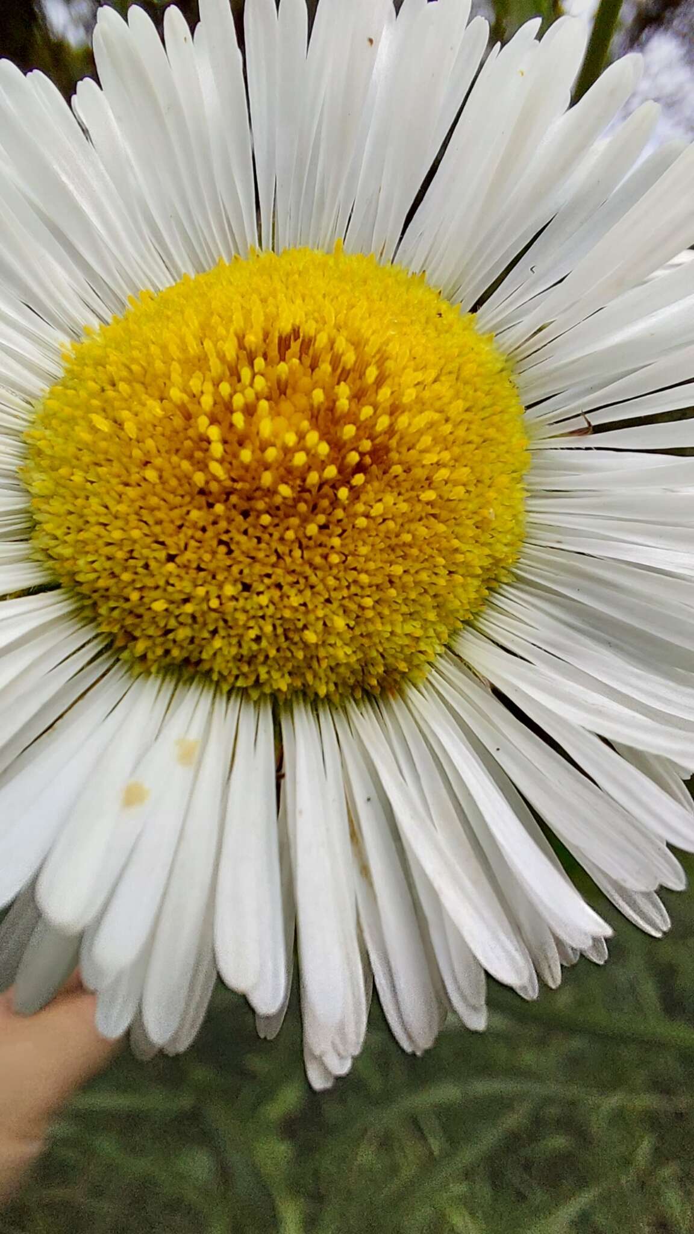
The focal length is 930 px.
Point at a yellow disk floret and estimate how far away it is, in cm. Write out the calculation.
Position in the image: (284, 475)
Edges: (29, 486), (525, 460)
Apparent size = sqrt((525 - 29)**2 + (486 - 460)**2) = 497 px
Real size ~ 1.5 cm
Distance = focal length * real size / apparent size = 930 * 1.5 / 497 = 2.8 cm
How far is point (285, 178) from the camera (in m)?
0.034
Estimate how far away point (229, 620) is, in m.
0.027
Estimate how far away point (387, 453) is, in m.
0.028
